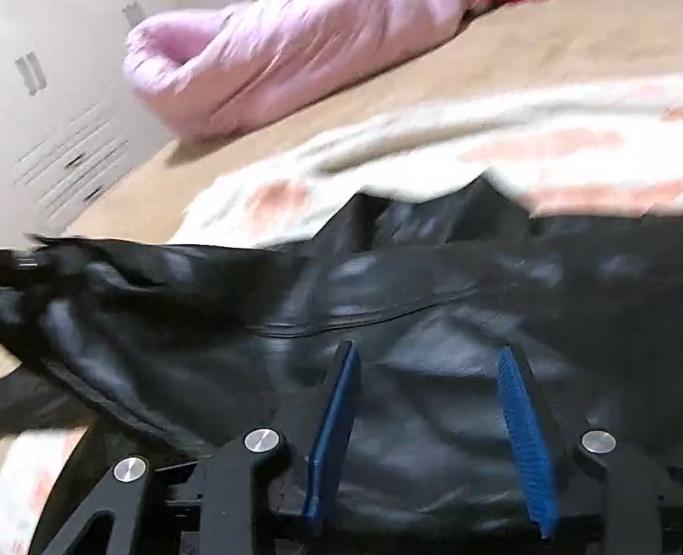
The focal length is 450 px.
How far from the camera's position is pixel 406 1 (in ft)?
3.16

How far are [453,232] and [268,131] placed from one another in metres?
0.76

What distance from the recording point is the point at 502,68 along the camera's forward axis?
684mm

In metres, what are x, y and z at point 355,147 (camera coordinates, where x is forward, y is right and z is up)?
(0.544, 0.015, 0.161)

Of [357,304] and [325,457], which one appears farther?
[357,304]

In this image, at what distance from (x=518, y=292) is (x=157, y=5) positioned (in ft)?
9.66

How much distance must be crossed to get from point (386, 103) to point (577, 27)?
1.559ft

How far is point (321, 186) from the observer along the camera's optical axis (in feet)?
1.74

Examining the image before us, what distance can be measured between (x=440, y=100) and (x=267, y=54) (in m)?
0.48

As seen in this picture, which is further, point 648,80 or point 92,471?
point 648,80

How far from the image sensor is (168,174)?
1.10m

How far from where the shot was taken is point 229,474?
7.1cm

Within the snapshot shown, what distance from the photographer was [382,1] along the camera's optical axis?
925 millimetres

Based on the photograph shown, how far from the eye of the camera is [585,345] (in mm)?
189

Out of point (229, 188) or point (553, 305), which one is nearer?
point (553, 305)

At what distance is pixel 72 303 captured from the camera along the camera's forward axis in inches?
9.18

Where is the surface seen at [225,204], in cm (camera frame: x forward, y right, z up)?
(60.8, -16.4, 9.8)

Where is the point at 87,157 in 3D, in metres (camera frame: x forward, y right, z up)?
(2.032, -1.364, 0.581)

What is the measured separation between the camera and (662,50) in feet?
1.65

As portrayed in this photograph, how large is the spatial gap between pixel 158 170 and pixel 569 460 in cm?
131.5

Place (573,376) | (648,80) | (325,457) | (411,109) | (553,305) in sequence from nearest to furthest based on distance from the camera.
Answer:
(325,457), (573,376), (553,305), (648,80), (411,109)

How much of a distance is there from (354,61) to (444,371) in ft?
3.02

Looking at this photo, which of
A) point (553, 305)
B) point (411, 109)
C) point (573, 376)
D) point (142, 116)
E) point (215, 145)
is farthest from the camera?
point (142, 116)
